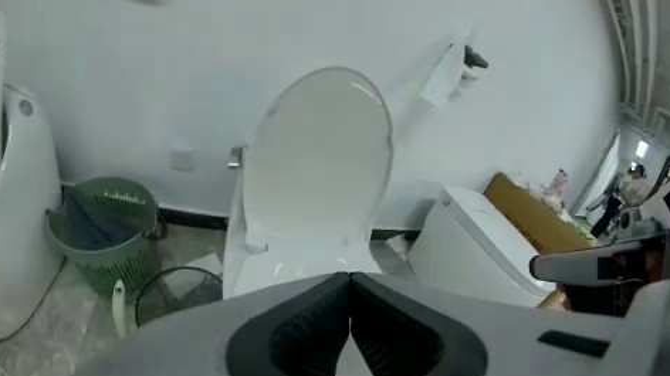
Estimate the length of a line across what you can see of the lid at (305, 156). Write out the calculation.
Physical size ≈ 35.7 cm
Opposite edges: (244, 156), (392, 156)
Size in pixels = 392 − 244 = 148 px
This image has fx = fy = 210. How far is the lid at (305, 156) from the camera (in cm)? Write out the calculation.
Depth = focal length × physical size ÷ size in pixels = 210 × 35.7 ÷ 148 = 50.7 cm
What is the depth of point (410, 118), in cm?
93.1
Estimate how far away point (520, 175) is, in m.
1.269
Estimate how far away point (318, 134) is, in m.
0.473
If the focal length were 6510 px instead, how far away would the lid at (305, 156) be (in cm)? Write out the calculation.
Depth = focal length × physical size ÷ size in pixels = 6510 × 35.7 ÷ 148 = 1570.3 cm
